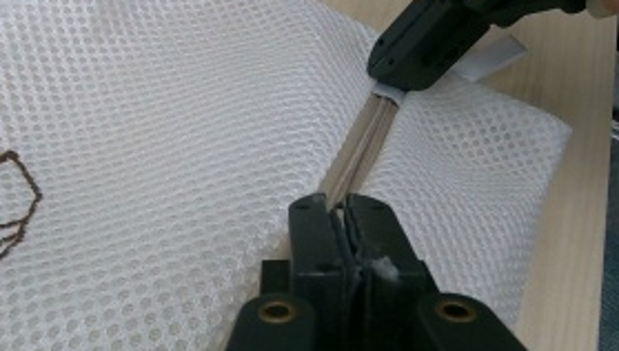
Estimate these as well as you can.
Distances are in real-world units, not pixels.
measured distance the point at (384, 121) to the point at (129, 249):
0.10 m
farther from lens, the point at (325, 181) or the point at (129, 249):
the point at (325, 181)
the point at (387, 316) vs the point at (23, 85) nearer:
the point at (387, 316)
camera depth of the point at (76, 316):
0.12 m
Distance (the point at (176, 107), the point at (325, 181)):
0.06 m
range to the point at (384, 121):
0.19 m
viewer distance to the point at (176, 107):
0.17 m
